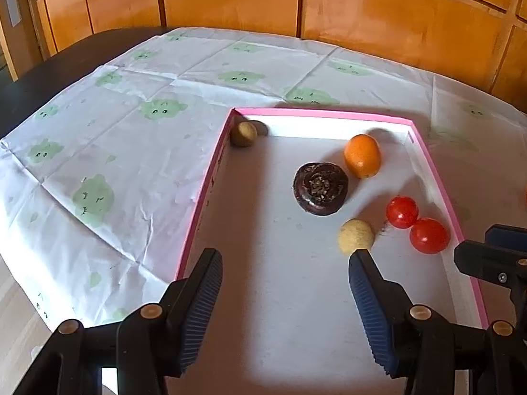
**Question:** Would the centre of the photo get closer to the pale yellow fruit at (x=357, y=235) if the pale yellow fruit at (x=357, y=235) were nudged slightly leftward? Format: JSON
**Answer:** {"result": "yes"}

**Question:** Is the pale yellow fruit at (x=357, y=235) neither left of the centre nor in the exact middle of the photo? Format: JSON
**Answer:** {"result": "yes"}

